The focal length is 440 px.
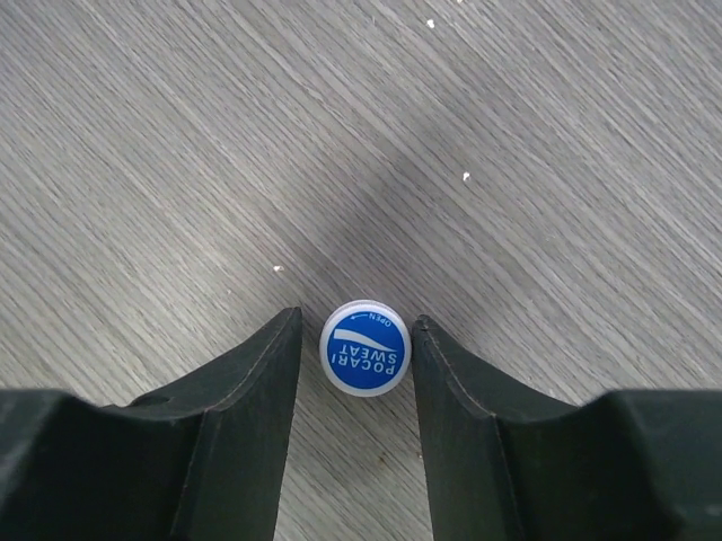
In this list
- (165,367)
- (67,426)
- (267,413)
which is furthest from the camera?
(165,367)

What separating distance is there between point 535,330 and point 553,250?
28 mm

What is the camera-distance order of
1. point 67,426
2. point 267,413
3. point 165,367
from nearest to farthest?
1. point 67,426
2. point 267,413
3. point 165,367

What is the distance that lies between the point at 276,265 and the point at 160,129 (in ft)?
0.205

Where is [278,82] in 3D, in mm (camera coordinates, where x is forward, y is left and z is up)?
(153, 29, 65)

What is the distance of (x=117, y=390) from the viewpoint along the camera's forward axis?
0.495 ft

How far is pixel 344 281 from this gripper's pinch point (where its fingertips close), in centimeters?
1.5

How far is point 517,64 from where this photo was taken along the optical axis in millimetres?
154

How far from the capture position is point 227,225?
0.499 feet

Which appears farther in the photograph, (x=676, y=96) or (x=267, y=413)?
(x=676, y=96)

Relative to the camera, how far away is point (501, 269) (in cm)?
15.2

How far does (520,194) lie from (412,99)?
1.97 inches

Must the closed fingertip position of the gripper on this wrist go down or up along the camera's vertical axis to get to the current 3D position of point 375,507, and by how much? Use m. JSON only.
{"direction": "down", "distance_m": 0.064}

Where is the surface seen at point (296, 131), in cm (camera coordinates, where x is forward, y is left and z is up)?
(15.3, 2.3, 4.8)

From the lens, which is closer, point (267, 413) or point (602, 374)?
point (267, 413)

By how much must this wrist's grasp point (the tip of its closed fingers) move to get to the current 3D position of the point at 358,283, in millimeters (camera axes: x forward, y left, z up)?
(2, -1, 13)

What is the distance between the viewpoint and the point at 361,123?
15.3 cm

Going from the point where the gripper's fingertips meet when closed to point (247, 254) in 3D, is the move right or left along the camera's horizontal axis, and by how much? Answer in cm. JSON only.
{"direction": "left", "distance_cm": 3.7}

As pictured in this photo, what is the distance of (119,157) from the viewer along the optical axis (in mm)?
152

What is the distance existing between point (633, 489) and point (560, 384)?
0.419 ft

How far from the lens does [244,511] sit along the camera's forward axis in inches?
3.23

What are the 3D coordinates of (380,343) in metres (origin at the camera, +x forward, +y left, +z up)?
(0.136, -0.006, -0.023)

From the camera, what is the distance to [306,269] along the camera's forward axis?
0.498ft

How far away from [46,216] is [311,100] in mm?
101

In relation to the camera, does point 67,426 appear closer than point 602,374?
Yes

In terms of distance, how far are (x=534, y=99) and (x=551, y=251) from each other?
0.176ft

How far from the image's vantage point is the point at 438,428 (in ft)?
0.325
